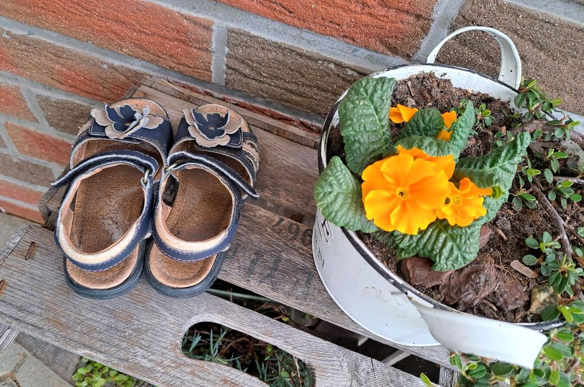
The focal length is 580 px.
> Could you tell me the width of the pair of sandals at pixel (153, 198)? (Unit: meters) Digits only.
0.178
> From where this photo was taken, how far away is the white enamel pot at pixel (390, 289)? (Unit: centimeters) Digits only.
42.7
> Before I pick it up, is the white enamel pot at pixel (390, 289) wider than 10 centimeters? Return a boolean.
True
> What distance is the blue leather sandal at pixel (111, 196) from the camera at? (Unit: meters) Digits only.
0.540
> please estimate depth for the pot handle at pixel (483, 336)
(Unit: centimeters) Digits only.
36.6
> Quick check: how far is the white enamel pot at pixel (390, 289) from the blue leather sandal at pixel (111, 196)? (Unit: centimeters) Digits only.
27.5
